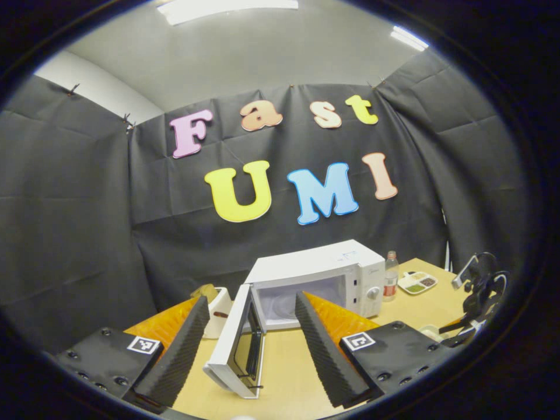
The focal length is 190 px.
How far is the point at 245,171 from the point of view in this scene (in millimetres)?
1001

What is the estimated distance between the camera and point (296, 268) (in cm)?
58.8

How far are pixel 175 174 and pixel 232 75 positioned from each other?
1933 millimetres

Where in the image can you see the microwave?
(318, 280)

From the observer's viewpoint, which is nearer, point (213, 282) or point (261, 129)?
point (213, 282)

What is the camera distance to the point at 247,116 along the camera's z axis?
3.551 feet

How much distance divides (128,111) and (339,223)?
245.2 cm

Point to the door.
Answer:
(234, 350)

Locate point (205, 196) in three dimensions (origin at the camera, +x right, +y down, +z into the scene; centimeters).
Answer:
(-39.9, -8.5, 94.0)

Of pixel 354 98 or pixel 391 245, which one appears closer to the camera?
pixel 391 245

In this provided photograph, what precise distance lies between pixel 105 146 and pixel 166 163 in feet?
1.429

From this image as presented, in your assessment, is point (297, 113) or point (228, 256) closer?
point (228, 256)

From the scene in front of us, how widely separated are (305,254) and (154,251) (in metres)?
0.786

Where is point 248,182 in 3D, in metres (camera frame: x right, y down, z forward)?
(-0.167, -0.172, 0.994)

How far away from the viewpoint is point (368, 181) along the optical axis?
40.94 inches

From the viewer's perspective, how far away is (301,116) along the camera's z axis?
1.094 metres

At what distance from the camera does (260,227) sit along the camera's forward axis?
0.956 metres

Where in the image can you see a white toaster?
(213, 304)

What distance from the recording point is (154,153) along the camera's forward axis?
94.3 centimetres

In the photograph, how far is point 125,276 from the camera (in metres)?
0.631
